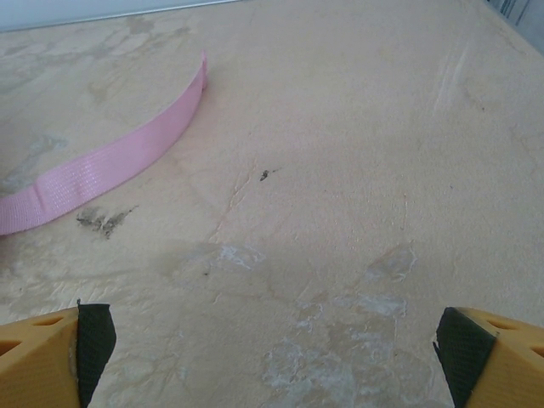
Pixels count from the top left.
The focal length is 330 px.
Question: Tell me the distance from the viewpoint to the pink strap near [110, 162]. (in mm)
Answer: 206 millimeters.

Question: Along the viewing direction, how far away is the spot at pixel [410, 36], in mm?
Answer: 289 millimeters.

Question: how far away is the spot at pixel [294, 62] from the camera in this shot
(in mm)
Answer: 277 millimeters.

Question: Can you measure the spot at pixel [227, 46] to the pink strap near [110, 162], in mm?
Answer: 162 millimeters.

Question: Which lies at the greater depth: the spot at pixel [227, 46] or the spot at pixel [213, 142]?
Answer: The spot at pixel [227, 46].

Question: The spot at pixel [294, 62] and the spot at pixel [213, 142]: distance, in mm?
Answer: 109 millimeters.

